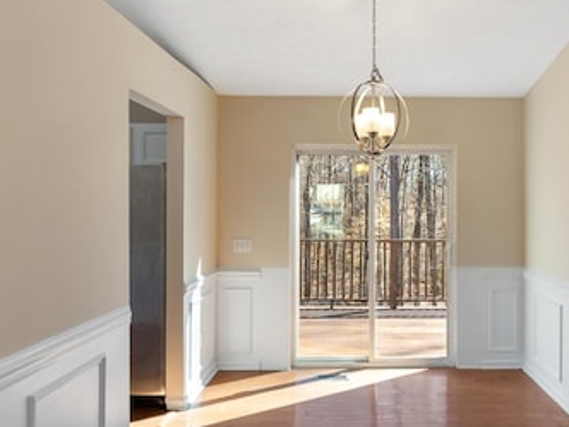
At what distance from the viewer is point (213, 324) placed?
16.5 feet

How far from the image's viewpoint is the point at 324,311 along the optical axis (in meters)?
5.45

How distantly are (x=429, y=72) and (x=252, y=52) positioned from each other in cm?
140

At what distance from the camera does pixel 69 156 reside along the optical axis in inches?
103

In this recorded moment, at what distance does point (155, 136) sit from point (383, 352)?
2.72 m

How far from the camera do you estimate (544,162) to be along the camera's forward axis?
4249 mm

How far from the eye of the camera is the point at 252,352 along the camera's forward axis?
5.09 m

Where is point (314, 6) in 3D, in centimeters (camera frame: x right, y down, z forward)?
(20, -131, 355)

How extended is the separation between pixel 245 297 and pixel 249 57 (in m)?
2.06

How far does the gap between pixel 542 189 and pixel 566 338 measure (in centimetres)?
121

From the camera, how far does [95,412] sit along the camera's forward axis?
2858 millimetres

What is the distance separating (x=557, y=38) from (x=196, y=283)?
318 centimetres

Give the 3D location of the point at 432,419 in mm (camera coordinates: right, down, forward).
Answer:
(996, 1376, 3670)

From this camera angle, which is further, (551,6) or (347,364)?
(347,364)

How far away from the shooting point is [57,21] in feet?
8.22

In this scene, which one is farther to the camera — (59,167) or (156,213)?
(156,213)

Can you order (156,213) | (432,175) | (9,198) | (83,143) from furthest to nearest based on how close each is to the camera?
(432,175), (156,213), (83,143), (9,198)

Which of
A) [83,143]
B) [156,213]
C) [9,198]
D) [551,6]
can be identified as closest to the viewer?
[9,198]

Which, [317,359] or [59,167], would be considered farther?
[317,359]

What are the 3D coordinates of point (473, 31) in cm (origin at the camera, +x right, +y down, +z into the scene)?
(130, -125, 371)

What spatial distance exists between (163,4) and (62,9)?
1152 millimetres

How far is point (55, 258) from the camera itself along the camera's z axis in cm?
249

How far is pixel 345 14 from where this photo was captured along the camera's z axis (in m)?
3.64
